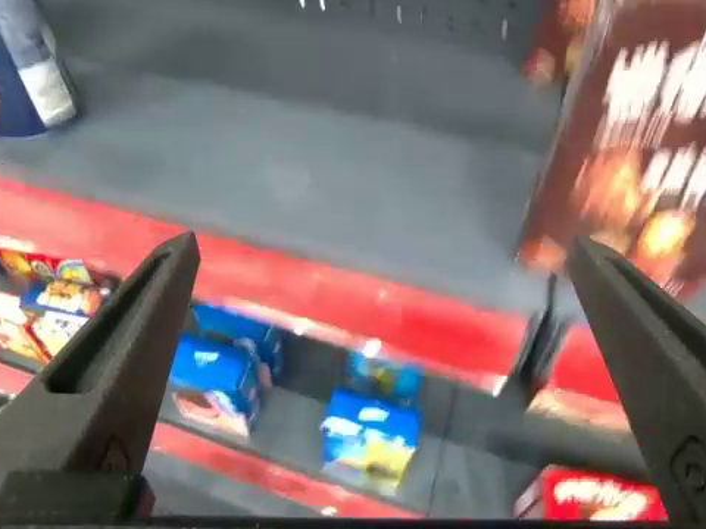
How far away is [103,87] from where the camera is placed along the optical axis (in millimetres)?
381

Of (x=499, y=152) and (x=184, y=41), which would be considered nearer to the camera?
(x=499, y=152)

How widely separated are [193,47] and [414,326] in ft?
1.076

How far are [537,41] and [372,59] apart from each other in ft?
0.443

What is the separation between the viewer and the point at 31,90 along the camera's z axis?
0.311 metres

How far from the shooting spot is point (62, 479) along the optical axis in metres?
0.061

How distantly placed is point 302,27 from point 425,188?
0.248 metres

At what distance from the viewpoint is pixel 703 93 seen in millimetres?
176

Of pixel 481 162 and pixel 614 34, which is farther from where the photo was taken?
pixel 481 162

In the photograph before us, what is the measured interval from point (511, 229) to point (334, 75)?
0.207 metres

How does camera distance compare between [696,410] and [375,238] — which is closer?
[696,410]

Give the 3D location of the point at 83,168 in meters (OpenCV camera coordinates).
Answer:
(-0.177, -0.063, 0.314)

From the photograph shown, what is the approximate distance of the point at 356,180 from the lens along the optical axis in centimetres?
31.3

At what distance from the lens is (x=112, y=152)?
325 millimetres

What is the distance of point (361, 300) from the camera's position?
10.55 inches

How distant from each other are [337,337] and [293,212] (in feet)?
0.260

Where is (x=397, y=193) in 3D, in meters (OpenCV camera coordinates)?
(0.028, -0.045, 0.305)

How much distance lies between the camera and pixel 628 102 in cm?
18.7

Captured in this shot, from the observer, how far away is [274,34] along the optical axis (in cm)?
44.4

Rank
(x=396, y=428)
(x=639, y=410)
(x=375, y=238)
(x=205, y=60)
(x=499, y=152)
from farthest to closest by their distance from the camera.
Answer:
(x=396, y=428) > (x=205, y=60) > (x=499, y=152) > (x=375, y=238) > (x=639, y=410)

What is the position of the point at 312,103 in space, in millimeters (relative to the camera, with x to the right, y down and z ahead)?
(-31, -124, 370)

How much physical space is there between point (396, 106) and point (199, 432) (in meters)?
0.466

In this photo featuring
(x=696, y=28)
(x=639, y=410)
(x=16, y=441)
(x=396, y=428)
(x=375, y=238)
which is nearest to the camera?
(x=16, y=441)
